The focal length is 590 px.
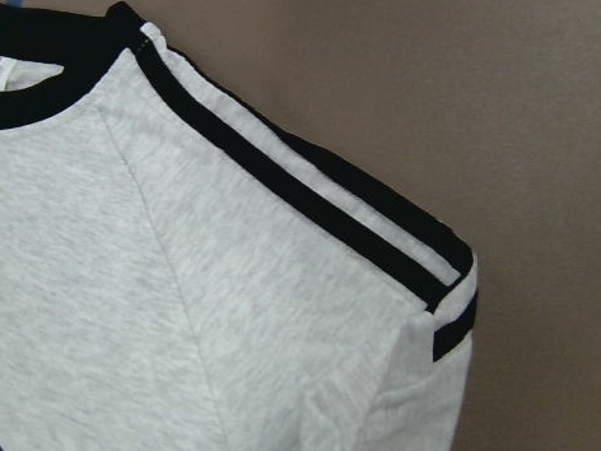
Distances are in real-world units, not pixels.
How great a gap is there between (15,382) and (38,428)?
2.4 cm

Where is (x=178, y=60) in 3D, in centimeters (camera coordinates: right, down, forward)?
(-5.8, -7.8, 27.4)

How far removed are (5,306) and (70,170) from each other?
72 millimetres

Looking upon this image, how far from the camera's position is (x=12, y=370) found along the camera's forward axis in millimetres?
273

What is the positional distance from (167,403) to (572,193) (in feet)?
0.636

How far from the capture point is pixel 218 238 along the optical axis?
26.5 centimetres

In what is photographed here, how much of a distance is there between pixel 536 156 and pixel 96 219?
7.93 inches

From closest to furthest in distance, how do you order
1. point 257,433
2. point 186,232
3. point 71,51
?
point 257,433
point 186,232
point 71,51

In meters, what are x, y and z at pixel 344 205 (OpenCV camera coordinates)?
(0.019, -0.009, 0.255)

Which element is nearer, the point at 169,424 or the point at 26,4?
the point at 169,424

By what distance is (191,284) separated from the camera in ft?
0.868

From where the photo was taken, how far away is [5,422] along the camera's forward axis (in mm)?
269

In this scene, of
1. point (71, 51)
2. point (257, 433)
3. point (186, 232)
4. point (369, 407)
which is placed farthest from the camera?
point (71, 51)

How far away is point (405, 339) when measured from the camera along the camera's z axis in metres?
0.233

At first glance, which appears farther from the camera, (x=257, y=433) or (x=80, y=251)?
(x=80, y=251)

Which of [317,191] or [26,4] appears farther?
[26,4]

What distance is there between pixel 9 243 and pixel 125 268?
0.208 ft

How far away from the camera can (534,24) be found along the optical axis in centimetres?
26.3

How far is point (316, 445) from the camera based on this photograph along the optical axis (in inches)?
8.51

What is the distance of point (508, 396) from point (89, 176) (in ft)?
0.692

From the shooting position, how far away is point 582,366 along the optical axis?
24.0 cm

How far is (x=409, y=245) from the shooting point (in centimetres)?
24.7

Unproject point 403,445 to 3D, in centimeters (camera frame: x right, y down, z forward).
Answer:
(3.7, 8.0, 22.1)
